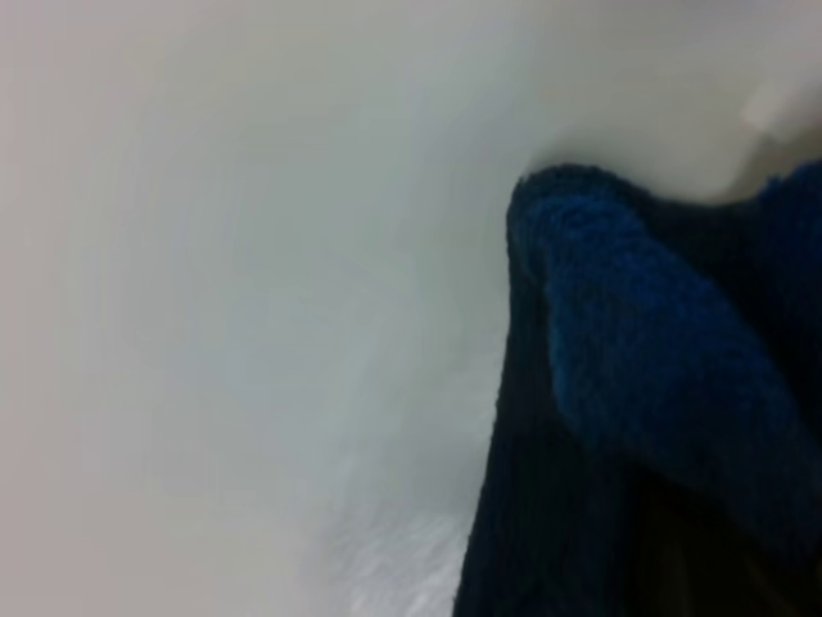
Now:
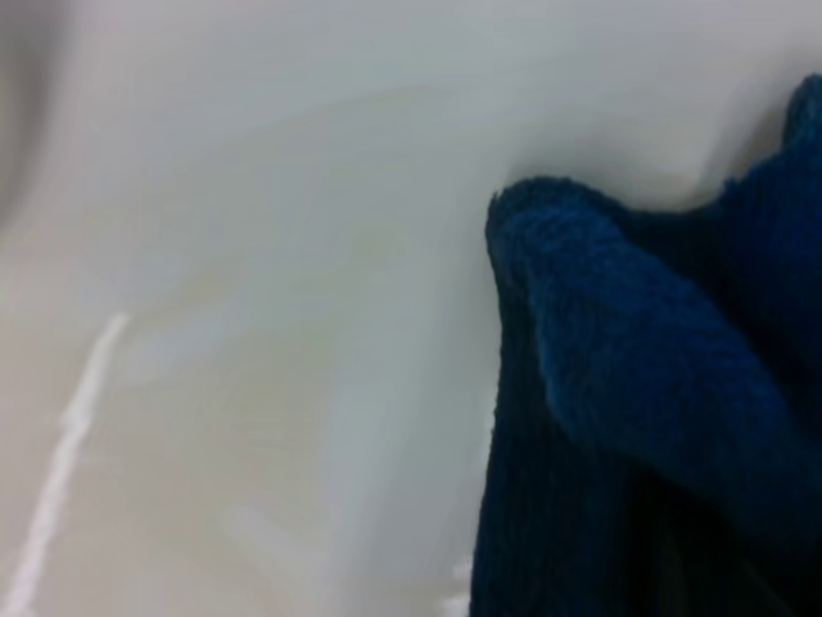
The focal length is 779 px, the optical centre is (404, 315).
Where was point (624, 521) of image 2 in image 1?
on the gripper
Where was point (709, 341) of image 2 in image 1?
moved
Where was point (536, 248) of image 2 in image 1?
moved
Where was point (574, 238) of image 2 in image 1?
moved
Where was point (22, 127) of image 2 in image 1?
out of view
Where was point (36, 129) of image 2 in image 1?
out of view
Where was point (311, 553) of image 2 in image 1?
out of view
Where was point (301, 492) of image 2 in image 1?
out of view
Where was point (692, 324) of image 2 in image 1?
moved
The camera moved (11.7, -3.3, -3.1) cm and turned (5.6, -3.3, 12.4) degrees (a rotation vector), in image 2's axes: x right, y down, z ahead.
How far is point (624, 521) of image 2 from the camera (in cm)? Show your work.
In image 1: it moves with the camera, so can't triangulate
Estimated depth ≈ 11.8 cm
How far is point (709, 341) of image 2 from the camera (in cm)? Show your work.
In image 1: it moved, so can't triangulate
Estimated depth ≈ 11.4 cm
